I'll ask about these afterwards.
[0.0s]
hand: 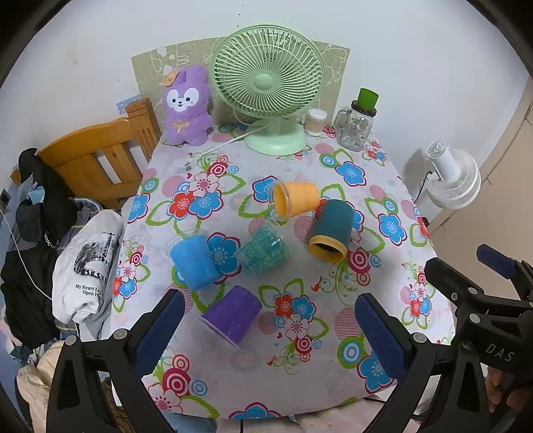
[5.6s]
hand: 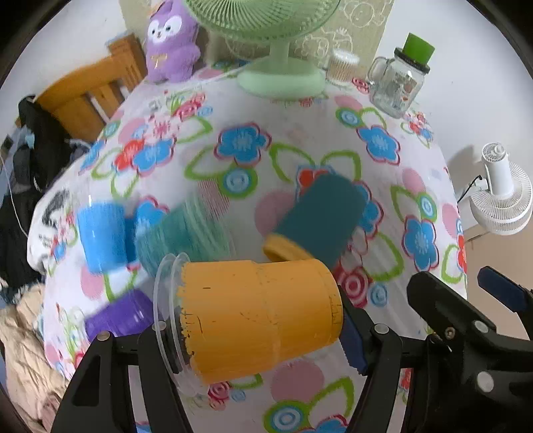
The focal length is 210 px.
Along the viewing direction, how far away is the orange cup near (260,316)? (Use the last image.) 7.7 centimeters or so.
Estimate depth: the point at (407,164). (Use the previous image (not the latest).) I'd estimate 76.0 centimeters.
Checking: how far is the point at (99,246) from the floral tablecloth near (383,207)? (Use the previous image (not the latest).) 77.6 centimeters
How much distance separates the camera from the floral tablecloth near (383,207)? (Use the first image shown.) That's 43.4 centimeters.
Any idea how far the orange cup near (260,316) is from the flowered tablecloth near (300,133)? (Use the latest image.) Straight line: 27.2 centimeters.
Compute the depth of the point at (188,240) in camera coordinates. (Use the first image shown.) It's roughly 29.3 centimeters from the lens.
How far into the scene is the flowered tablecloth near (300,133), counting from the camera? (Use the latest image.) Roughly 27.5 centimeters.
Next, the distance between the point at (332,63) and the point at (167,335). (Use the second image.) Looks like 47.6 centimeters.
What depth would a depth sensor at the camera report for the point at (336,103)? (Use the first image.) It's 53.1 centimeters away.
